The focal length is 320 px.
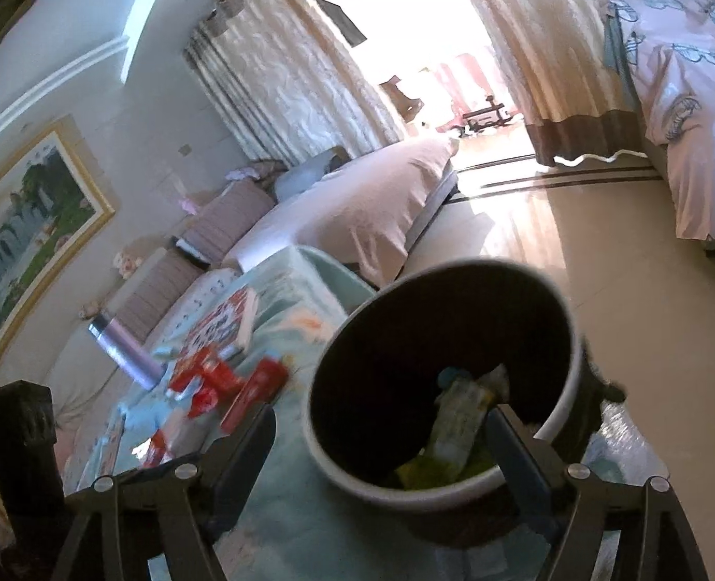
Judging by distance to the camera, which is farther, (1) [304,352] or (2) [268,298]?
(2) [268,298]

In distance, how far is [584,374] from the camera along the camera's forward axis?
13.0 centimetres

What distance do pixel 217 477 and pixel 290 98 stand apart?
2.356m

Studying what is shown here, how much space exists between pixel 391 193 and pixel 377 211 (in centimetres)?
12.3

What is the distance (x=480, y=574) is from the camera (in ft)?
0.653

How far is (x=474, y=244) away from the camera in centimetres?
117.2

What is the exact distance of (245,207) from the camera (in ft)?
6.776

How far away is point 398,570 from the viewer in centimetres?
13.7

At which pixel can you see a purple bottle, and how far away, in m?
(123, 348), 0.489 m

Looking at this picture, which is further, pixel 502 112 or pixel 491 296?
pixel 502 112

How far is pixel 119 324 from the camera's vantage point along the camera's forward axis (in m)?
0.500

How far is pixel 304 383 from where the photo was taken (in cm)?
28.6

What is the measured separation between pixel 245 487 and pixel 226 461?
0.014 m

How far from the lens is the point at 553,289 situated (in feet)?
0.579

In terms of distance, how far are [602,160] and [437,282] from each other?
5.198 ft

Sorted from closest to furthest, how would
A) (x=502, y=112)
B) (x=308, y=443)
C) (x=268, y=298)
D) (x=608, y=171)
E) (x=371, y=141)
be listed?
(x=308, y=443) → (x=268, y=298) → (x=608, y=171) → (x=371, y=141) → (x=502, y=112)

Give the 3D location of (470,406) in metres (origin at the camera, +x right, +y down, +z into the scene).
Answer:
(0.091, 0.093, 0.235)

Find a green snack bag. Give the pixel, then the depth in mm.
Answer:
[454,426], 235 mm

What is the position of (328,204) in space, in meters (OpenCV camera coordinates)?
(-0.117, -0.345, 1.254)
